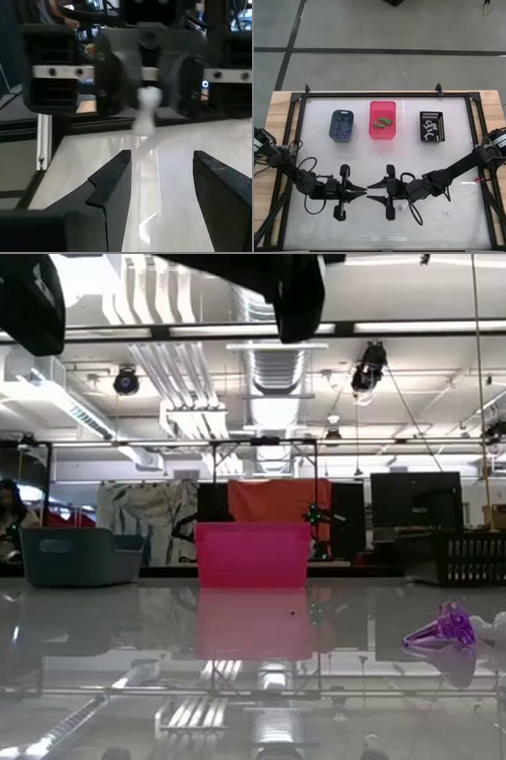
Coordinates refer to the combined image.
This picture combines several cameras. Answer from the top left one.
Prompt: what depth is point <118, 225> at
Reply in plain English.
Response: It's 7.7 cm away.

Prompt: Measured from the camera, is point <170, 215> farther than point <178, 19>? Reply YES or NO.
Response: YES

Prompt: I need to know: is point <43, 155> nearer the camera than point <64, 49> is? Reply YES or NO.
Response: NO

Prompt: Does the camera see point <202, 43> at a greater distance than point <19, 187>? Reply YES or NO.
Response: NO

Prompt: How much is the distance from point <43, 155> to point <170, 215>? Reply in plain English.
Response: I'd say 26.8 cm.

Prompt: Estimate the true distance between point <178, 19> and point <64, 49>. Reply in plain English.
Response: Approximately 8.8 cm.

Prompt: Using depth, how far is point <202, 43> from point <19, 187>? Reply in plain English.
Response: About 37.5 cm apart.

